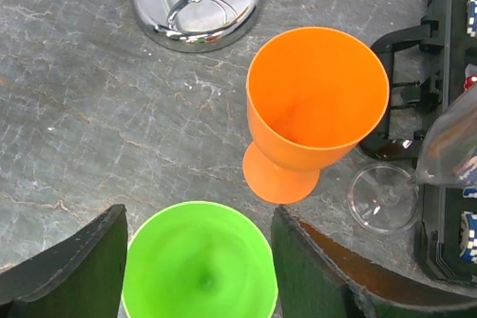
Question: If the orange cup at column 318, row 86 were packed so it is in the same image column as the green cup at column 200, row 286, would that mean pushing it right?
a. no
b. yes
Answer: a.

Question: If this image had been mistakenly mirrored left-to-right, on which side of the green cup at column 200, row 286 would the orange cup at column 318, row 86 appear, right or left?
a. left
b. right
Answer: a.

